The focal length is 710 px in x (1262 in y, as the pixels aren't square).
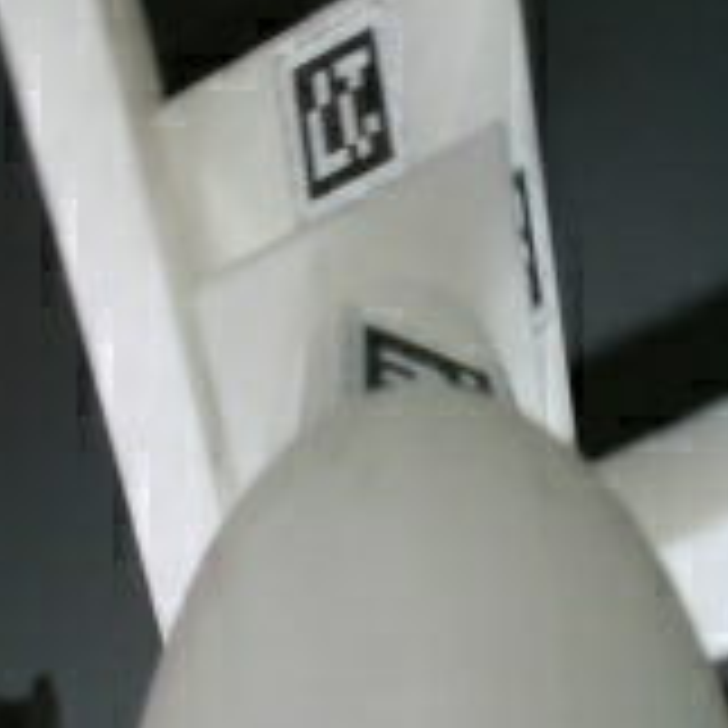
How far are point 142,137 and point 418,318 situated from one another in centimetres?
7.7

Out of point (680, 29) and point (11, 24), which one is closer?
point (11, 24)

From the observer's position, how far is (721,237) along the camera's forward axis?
190 millimetres

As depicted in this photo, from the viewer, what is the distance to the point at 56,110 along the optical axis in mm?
150

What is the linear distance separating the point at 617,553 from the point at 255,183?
0.12 meters

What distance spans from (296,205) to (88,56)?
0.157 ft

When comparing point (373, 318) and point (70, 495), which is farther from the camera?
point (70, 495)

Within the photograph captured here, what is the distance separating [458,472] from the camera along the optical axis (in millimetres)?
66

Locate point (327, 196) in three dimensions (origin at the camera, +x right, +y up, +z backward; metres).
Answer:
(-0.008, 0.022, -0.163)

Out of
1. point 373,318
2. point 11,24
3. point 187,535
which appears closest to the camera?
point 373,318

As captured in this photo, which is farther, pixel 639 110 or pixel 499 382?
pixel 639 110

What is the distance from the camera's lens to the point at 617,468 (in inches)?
7.60

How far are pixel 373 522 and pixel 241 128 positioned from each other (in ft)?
0.39

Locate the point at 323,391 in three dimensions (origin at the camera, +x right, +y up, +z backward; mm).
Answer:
(-6, -2, -106)

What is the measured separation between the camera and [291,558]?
6.6 cm

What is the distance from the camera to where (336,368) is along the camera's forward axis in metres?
0.11

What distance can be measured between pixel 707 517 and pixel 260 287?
4.49 inches

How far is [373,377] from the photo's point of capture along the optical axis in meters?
0.10

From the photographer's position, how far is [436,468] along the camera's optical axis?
0.07 metres

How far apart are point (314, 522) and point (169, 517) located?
0.11 metres

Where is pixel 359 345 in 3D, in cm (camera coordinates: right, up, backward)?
(-0.1, 0.2, -11.0)

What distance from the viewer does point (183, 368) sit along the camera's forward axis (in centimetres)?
16.3

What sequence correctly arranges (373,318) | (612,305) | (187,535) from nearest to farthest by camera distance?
(373,318) < (187,535) < (612,305)
